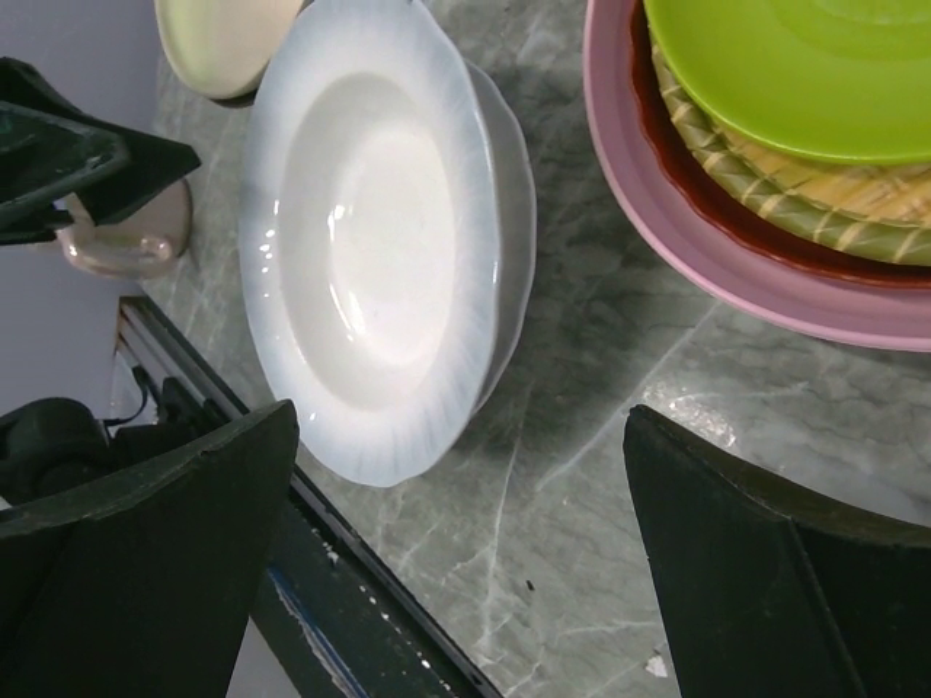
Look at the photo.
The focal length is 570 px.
**Question:** Sliding the camera sideways to get the pink plate located at (883, 319) out of the shot quickest, which way should it move, right or left? Format: JSON
**Answer:** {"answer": "left"}

**Question:** If you covered the half of the photo that doesn't show the part of the green plate located at (819, 79), which half would stay visible, left or right? Format: JSON
**Answer:** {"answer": "right"}

